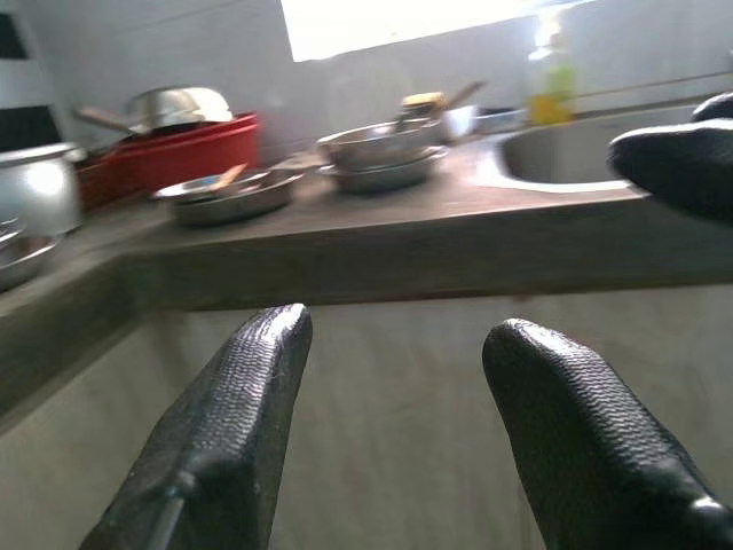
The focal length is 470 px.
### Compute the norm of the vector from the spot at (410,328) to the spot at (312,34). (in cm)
79 cm.

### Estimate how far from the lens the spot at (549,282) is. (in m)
0.42 m.

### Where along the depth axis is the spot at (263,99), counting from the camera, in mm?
970 mm.

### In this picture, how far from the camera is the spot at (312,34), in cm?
101 cm.

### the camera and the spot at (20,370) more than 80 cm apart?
No.

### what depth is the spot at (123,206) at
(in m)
0.83 m.

